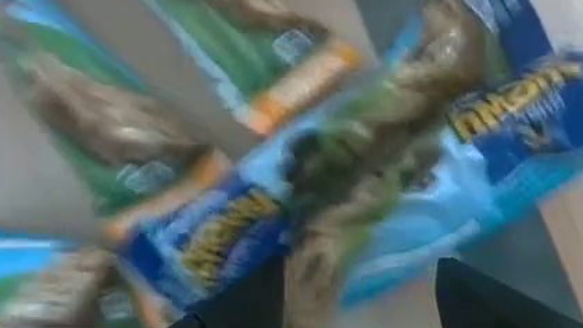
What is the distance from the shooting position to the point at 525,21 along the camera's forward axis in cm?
10.9

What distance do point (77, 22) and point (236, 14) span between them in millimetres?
57

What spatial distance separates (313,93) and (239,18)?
0.096ft

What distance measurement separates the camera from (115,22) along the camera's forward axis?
0.154 metres

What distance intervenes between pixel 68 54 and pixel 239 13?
5.2 cm

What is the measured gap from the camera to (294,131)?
0.113 m

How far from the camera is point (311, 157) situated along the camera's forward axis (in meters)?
0.111

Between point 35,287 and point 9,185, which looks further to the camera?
point 9,185

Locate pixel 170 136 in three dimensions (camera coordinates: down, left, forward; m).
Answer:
(-0.008, 0.035, 0.135)

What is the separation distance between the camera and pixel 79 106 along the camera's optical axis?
5.35 inches

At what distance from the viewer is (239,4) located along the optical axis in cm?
12.9

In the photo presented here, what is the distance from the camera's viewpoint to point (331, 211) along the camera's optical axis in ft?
0.370

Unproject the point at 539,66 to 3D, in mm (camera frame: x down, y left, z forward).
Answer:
(-24, -60, 108)

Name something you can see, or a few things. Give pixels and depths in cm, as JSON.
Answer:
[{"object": "overlapping blue bars", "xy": [511, 127], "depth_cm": 10.7}]

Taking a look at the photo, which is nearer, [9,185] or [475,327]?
[475,327]

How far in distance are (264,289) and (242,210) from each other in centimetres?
3.4

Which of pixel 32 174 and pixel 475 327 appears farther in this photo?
pixel 32 174

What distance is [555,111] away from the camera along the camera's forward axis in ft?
0.344
